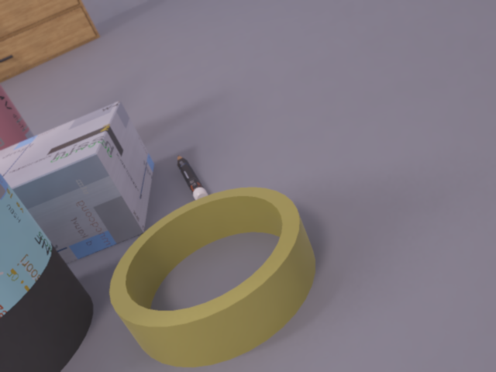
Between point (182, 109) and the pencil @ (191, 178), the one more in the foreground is the pencil @ (191, 178).
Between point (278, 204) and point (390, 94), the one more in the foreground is point (278, 204).
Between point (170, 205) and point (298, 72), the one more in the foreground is point (170, 205).
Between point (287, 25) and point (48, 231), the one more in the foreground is point (48, 231).
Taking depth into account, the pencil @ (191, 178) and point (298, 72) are 8 in apart.
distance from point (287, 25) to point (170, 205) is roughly 18 in
